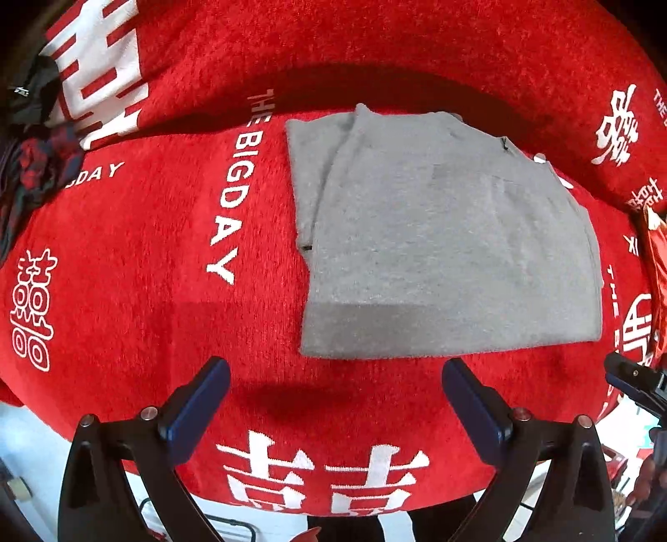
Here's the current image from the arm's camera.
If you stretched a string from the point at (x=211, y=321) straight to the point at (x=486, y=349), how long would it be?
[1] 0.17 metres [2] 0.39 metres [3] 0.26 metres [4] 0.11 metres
[3]
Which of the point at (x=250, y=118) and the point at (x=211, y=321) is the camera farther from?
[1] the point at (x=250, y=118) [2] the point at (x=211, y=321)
[1]
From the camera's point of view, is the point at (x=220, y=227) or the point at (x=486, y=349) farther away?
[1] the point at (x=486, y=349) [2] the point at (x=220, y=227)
[2]
